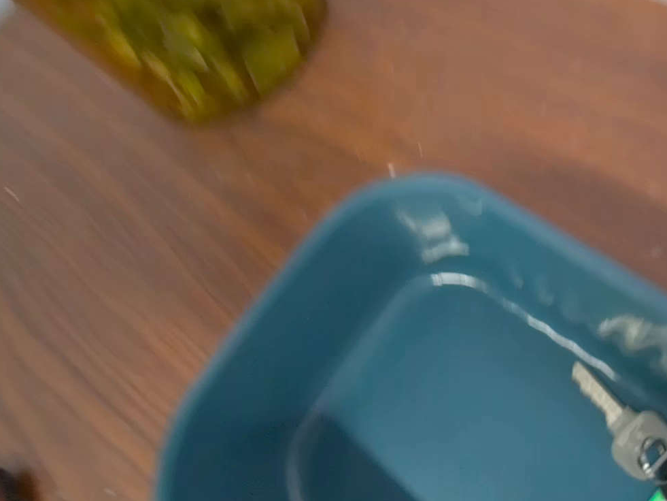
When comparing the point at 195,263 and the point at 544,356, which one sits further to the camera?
the point at 195,263

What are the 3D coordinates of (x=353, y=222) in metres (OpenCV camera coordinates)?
(0.010, -0.010, 0.197)

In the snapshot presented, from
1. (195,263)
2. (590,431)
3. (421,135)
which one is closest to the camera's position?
(590,431)

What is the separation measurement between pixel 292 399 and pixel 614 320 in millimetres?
151

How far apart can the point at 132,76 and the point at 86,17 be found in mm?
39

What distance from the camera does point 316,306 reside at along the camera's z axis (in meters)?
0.208

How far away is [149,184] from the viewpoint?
36.9cm

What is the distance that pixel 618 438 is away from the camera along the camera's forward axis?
0.165 metres

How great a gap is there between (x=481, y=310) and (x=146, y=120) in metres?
0.290

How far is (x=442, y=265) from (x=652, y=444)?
0.126 metres

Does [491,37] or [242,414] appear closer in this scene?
[242,414]

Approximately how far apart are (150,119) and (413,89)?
19.7 cm

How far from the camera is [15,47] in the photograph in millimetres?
513

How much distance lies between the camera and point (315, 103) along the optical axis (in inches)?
13.40

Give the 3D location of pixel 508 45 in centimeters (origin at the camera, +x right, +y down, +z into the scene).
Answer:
(11.5, -12.5, 29.5)

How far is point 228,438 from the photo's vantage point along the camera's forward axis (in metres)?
0.204

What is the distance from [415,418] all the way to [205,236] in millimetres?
181

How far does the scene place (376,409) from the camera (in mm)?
225

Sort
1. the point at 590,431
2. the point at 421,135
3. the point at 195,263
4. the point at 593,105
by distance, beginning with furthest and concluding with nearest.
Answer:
the point at 195,263 → the point at 421,135 → the point at 593,105 → the point at 590,431

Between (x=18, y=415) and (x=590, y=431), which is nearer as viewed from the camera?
(x=590, y=431)

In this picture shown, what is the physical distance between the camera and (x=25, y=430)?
1.050 feet

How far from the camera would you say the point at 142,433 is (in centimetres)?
28.4

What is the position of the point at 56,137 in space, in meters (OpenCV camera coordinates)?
(-0.194, -0.074, 0.434)
